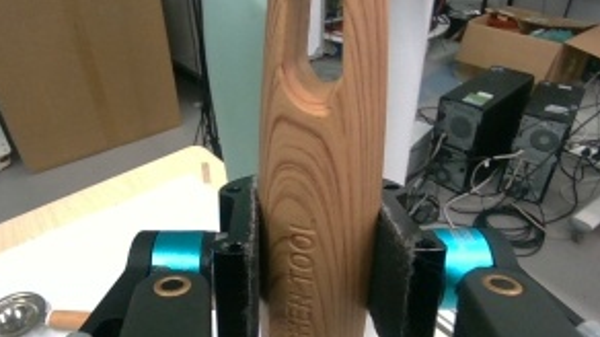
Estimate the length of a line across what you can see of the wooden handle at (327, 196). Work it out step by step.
Real size: about 2.4 cm
Edges: (259, 194), (378, 198)
Size in pixels = sqrt((378 - 259)^2 + (198 - 194)^2) = 119 px
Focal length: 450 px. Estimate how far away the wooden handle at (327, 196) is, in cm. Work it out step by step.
Depth = focal length * real size / size in pixels = 450 * 2.4 / 119 = 9.1 cm
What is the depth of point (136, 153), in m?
2.02
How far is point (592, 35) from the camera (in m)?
2.11
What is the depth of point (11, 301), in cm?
53.7
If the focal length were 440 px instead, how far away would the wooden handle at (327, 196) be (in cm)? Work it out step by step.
Depth = focal length * real size / size in pixels = 440 * 2.4 / 119 = 8.9 cm
